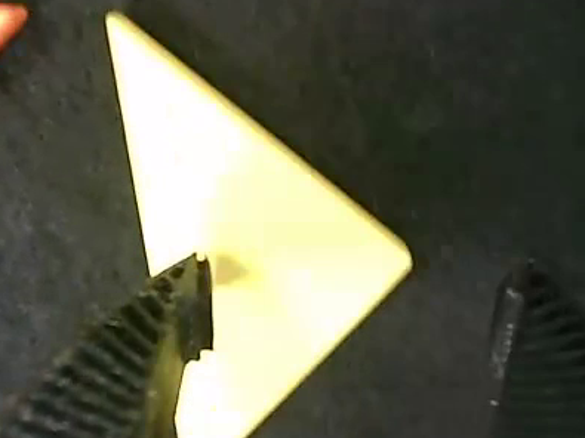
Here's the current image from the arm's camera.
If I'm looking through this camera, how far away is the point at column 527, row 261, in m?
0.131 m
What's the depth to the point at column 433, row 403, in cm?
14.3 cm
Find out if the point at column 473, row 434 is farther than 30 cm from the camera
No
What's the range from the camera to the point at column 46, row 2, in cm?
11.3 cm
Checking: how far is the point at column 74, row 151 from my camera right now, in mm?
123 mm
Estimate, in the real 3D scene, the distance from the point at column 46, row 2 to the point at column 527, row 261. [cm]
10.0 cm
